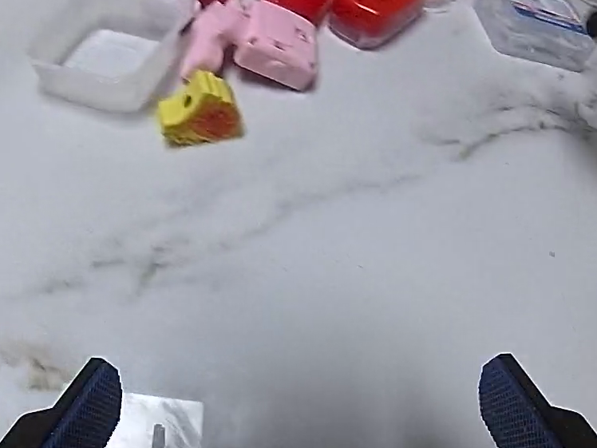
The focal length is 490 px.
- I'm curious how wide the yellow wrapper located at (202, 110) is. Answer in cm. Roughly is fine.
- Looks like 4 centimetres.
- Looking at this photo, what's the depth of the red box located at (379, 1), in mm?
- That's 267 millimetres.
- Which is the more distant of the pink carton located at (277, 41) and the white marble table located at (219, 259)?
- The pink carton, by depth.
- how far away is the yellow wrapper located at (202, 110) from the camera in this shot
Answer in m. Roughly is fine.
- Its depth is about 0.21 metres.
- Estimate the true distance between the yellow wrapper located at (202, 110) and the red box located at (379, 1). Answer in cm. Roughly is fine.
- I get 13 centimetres.
